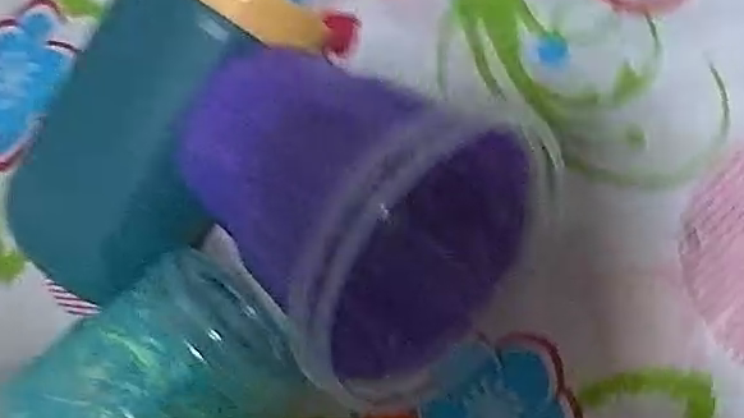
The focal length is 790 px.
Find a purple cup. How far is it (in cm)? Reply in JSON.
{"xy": [372, 209], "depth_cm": 14.6}
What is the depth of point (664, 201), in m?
0.19
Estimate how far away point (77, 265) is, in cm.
21.8
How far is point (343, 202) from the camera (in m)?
0.15
